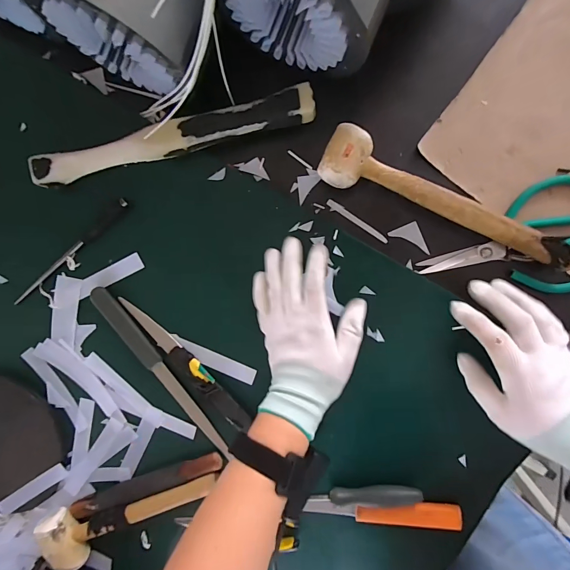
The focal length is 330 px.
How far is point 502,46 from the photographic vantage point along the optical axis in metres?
0.335

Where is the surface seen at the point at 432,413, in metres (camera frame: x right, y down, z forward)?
(0.174, 0.152, 0.393)

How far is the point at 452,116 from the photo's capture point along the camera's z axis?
0.350 meters

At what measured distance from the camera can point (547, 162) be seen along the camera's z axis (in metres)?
0.347

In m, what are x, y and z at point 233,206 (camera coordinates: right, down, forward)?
(-0.059, -0.090, 0.382)

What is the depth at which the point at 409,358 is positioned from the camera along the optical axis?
15.45 inches

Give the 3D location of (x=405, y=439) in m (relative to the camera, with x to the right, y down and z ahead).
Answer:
(0.144, 0.186, 0.401)

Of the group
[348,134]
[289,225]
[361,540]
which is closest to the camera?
[348,134]

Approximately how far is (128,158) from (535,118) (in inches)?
17.39

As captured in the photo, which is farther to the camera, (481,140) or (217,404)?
(217,404)

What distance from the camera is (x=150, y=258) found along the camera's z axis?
40.8 cm

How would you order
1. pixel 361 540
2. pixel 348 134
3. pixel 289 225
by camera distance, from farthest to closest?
pixel 361 540, pixel 289 225, pixel 348 134

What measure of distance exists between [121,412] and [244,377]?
17.5 cm

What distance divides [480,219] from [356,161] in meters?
0.135

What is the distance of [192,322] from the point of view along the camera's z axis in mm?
407

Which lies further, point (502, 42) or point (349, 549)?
point (349, 549)

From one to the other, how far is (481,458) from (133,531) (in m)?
0.476

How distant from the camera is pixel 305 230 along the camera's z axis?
0.380 metres

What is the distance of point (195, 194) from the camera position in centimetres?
38.4

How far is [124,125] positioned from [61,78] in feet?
0.296

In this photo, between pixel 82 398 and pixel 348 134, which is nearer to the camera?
pixel 348 134

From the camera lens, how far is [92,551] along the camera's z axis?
45.8cm

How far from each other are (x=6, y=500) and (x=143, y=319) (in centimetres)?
33.5
